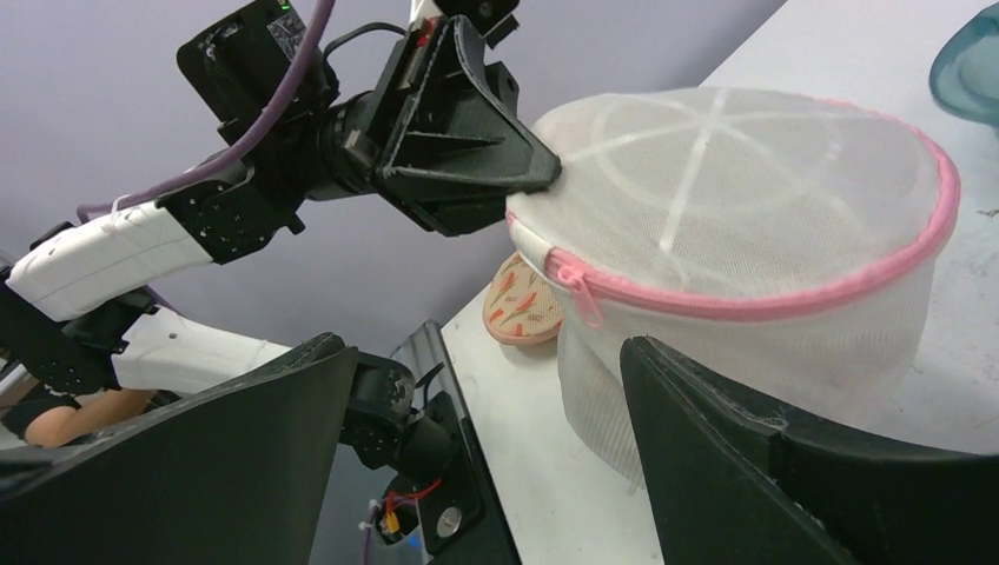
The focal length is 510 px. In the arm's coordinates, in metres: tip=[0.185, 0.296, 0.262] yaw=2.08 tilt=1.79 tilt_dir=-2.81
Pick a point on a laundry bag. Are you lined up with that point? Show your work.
Laundry bag: pixel (736, 230)
Going straight down, the gripper lands: below the picture
Offset right in the picture ≈ 0.076 m
Offset up in the picture ≈ 0.039 m
Picture right, in the arm's axes = (cos(yaw), sin(yaw)) = (cos(2.08), sin(2.08)) = (-0.487, 0.873)
Picture up, in the arm's axes = (-sin(yaw), cos(yaw)) = (-0.873, -0.487)
Move = offset right × picture right + offset up × picture up = 0.076 × (-0.487, 0.873) + 0.039 × (-0.873, -0.487) = (-0.071, 0.047) m
Goal = tip + move = (0.185, 0.296) + (-0.071, 0.047) = (0.114, 0.343) m
Distance to move = √((-0.071)² + 0.047²) = 0.085 m
Lined up (within 0.02 m)? 0.085 ≥ 0.02, so no
